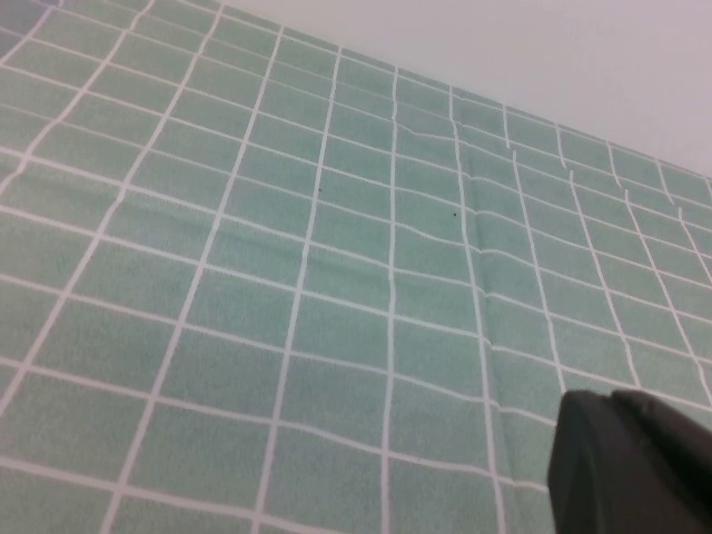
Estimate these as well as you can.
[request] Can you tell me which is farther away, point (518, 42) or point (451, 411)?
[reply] point (518, 42)
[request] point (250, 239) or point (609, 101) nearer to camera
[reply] point (250, 239)
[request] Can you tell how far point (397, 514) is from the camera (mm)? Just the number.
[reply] 295
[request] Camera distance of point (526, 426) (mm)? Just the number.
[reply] 358
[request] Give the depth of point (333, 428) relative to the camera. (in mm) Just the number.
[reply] 317
